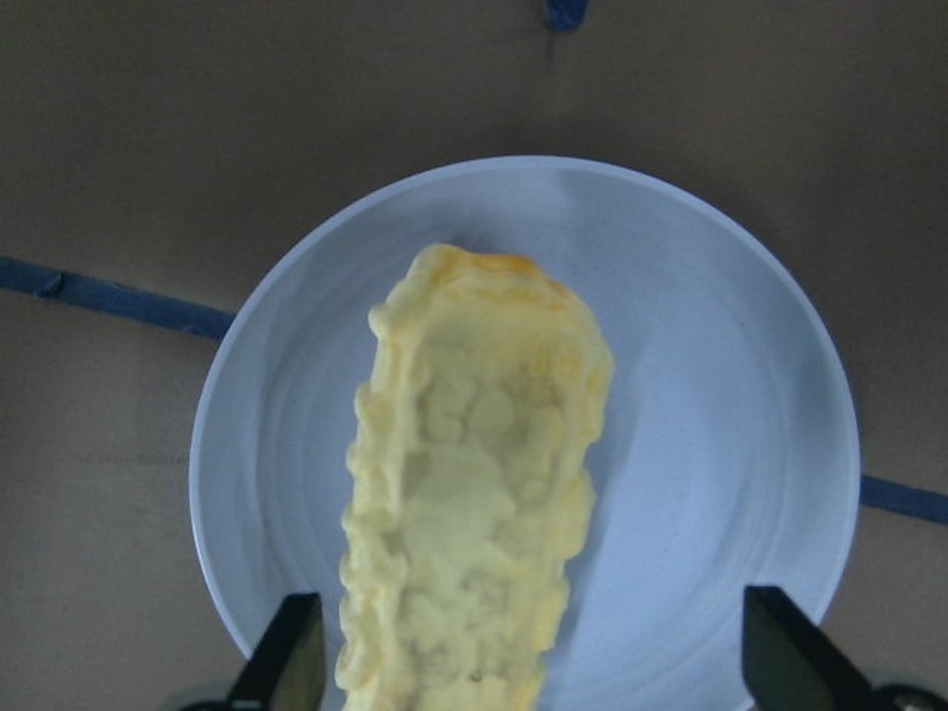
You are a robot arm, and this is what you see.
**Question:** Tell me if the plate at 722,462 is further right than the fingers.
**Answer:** Yes

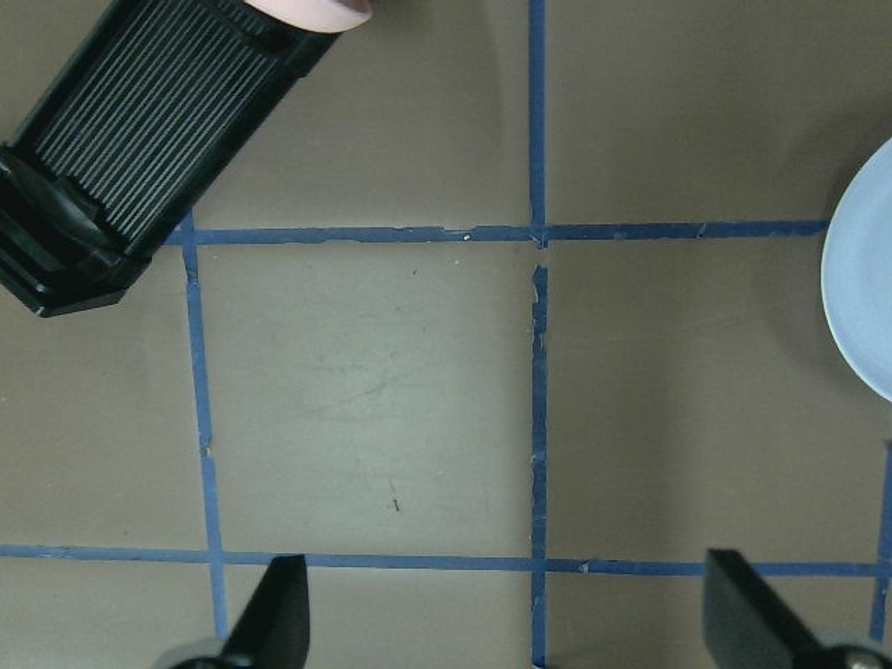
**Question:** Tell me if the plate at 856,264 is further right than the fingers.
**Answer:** Yes

